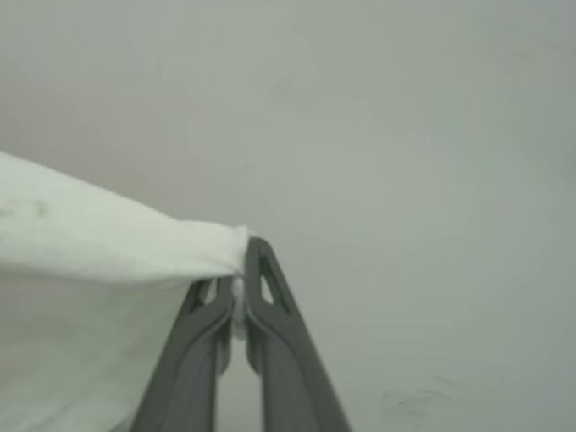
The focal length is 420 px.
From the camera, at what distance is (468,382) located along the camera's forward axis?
563 mm

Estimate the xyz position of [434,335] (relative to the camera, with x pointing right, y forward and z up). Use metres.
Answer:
(0.182, 0.537, -0.150)

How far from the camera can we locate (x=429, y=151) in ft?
1.515

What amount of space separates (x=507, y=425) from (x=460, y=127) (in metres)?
0.422

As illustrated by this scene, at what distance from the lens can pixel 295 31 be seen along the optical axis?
0.416 metres

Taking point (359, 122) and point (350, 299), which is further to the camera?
point (350, 299)

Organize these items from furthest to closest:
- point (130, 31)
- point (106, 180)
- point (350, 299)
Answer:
point (350, 299)
point (106, 180)
point (130, 31)

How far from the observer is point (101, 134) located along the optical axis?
0.443 m

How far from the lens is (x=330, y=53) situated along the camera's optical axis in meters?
0.425

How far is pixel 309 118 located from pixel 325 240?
0.142 m

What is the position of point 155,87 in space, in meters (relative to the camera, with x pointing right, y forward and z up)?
(-0.142, 0.430, 0.138)

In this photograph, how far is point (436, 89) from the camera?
0.439 meters

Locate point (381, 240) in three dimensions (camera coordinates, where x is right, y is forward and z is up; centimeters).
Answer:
(10.6, 49.4, -2.9)

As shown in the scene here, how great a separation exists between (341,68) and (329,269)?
22.7 cm

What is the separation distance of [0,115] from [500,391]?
71.4 centimetres

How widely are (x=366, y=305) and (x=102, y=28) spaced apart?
43.5cm

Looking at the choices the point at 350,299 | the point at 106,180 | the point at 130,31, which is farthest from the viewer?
the point at 350,299

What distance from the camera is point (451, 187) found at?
0.476 m

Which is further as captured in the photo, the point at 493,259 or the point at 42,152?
the point at 493,259

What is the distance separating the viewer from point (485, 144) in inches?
18.12

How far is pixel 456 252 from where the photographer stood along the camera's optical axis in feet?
1.644

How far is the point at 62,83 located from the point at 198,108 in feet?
0.504

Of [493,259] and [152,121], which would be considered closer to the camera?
[152,121]
